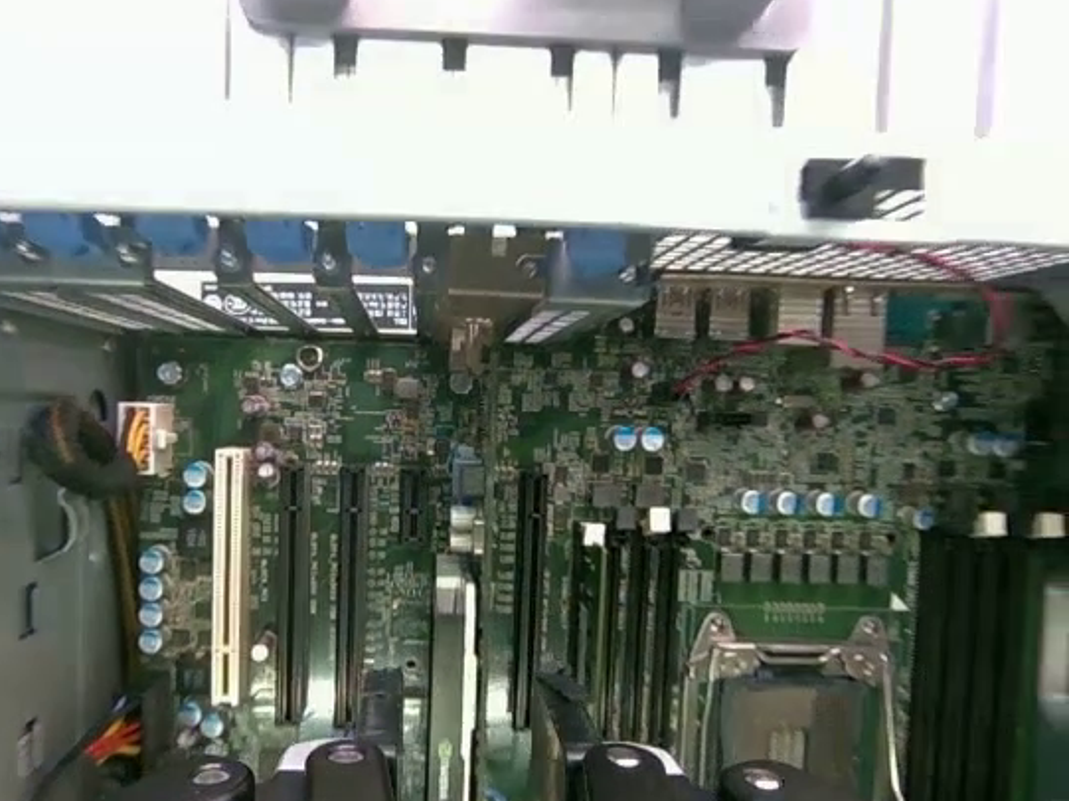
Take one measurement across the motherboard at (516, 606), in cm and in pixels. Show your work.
True span ≈ 27.2 cm
Endpoints: (141, 609), (919, 603)
Span in the image = √((919 - 141)² + (609 - 603)²) = 778 px
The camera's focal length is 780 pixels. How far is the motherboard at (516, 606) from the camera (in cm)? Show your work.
Depth = focal length · true span / span in the image = 780 · 27.2 / 778 = 27.3 cm
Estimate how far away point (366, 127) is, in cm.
11.6
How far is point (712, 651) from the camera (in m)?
0.272
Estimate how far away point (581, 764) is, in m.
0.108
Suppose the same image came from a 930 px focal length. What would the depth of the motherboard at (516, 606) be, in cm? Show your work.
Depth = focal length · true span / span in the image = 930 · 27.2 / 778 = 32.5 cm
